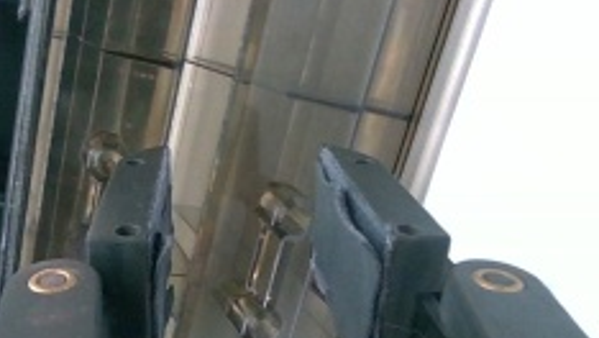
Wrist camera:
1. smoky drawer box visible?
Yes
